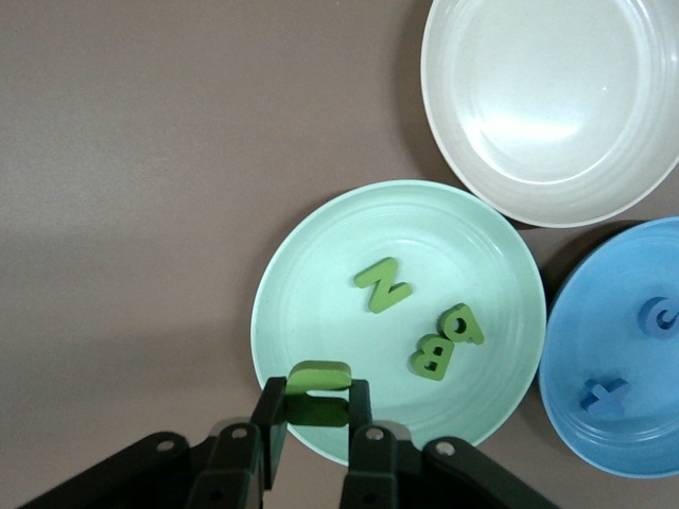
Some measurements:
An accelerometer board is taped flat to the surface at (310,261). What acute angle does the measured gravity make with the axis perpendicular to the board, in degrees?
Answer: 19
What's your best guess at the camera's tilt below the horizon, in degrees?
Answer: 80
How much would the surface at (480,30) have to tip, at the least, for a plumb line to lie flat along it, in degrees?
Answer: 81
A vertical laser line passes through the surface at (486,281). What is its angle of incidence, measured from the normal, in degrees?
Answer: 21
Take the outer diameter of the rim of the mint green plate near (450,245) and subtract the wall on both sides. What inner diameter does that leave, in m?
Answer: 0.184
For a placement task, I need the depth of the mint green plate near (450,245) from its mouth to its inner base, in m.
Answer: 0.022
